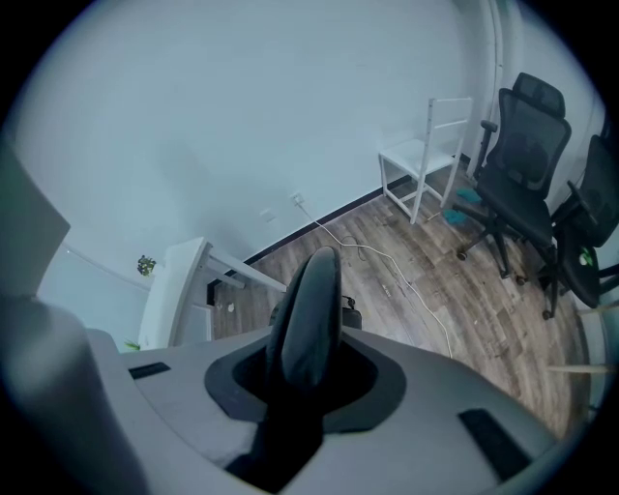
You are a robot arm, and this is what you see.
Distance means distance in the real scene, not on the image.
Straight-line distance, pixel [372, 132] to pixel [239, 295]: 1767 mm.
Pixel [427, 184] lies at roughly 1000 mm from the camera.
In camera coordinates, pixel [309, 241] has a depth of 1306 mm.
